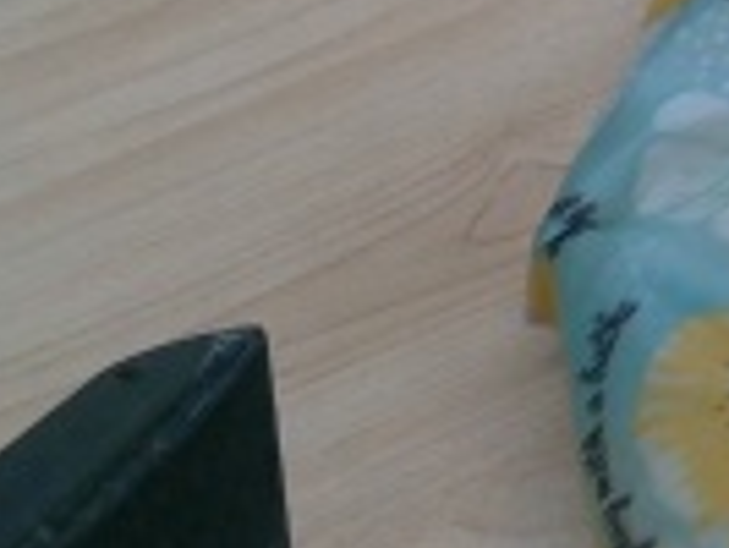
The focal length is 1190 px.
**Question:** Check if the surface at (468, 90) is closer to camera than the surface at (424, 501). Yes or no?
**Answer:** No

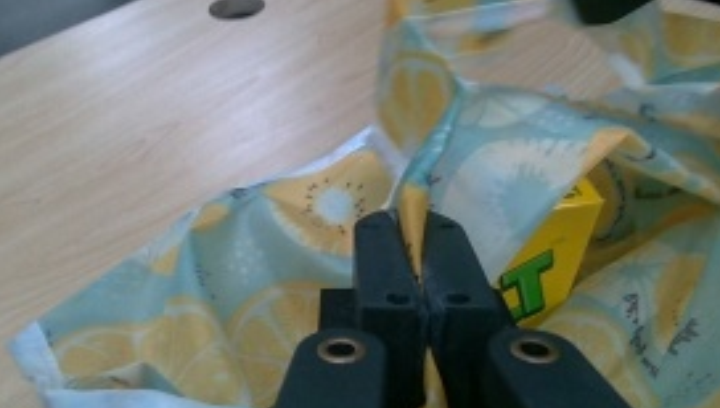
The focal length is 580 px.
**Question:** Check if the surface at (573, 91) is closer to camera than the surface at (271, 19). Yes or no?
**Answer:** Yes

